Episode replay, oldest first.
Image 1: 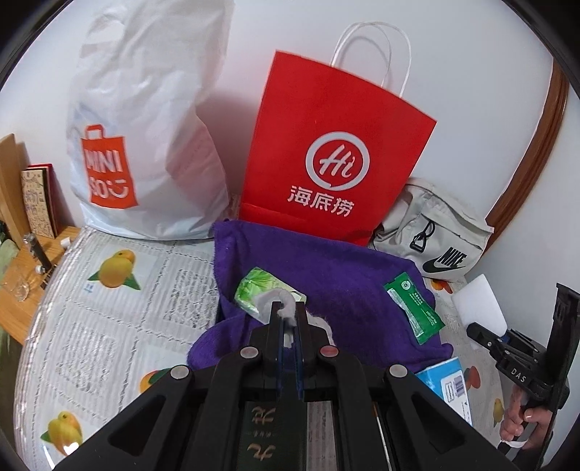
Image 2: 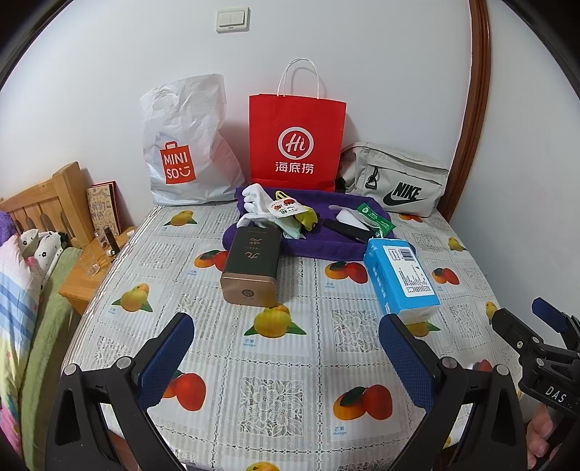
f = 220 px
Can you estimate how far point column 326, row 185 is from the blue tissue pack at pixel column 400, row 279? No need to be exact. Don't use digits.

thirteen inches

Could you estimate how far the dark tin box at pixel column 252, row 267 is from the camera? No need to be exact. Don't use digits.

twelve inches

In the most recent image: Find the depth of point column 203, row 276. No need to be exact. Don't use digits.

fifteen inches

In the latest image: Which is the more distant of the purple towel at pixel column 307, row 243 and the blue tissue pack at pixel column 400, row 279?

the purple towel

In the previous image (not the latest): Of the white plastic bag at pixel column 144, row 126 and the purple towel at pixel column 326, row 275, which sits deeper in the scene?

the purple towel

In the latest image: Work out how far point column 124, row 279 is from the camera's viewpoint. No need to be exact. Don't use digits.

thirteen inches

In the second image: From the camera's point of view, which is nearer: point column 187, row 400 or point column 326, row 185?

point column 187, row 400

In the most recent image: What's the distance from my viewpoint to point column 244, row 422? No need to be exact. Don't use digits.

eight inches

